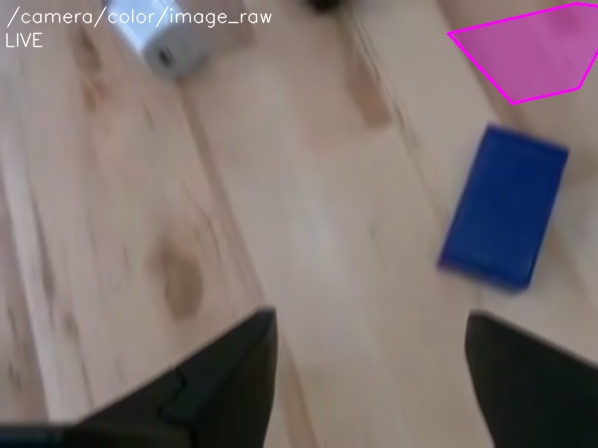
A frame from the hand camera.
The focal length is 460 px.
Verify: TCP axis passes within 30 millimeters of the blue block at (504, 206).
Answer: Nope.
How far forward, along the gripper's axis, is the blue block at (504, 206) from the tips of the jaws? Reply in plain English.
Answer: The axial distance from the jaws to the blue block at (504, 206) is 78 millimeters.
